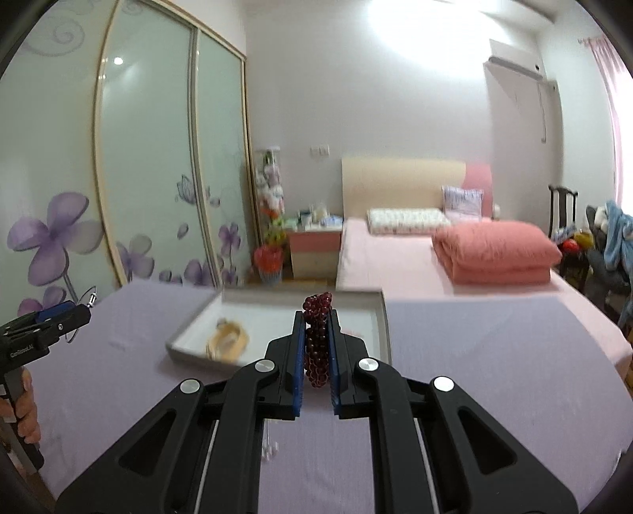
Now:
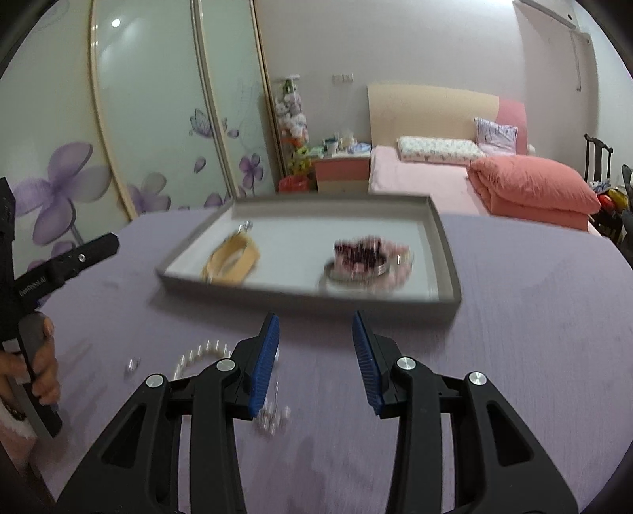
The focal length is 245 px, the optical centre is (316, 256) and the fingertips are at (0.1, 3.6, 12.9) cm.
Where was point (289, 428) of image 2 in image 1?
[278, 456]
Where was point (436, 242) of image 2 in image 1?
[382, 330]
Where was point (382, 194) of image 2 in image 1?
[344, 290]
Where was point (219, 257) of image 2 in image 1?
[217, 338]
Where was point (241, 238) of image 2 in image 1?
[234, 326]
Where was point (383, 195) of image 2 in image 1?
[345, 291]
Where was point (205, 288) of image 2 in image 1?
[207, 363]
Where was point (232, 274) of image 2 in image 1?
[230, 354]
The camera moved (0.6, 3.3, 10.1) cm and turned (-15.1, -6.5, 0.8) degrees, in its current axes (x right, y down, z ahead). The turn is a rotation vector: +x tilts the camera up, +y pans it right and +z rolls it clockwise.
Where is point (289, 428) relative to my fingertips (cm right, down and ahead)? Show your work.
Same point in image 1: (278, 456)
Lens distortion: too large to triangulate
Estimated depth ≈ 13.6 cm
Right of the camera ≈ -1.8 cm
Down from the camera ≈ 11.7 cm
From the fingertips = (right, down, depth) - fingertips = (-1.8, 11.7, 13.6) - (0.1, 3.6, 12.9) = (-1.9, 8.1, 0.7) cm
Would the fingertips close on that exact spot? no
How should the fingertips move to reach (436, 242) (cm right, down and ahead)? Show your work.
Same point in image 1: (382, 330)
Lens distortion: too large to triangulate
Estimated depth ≈ 26.9 cm
Right of the camera ≈ 14.4 cm
Down from the camera ≈ -1.8 cm
From the fingertips = (right, down, depth) - fingertips = (14.4, -1.8, 26.9) - (0.1, 3.6, 12.9) = (14.3, -5.4, 14.0) cm
Would the fingertips close on that exact spot? no
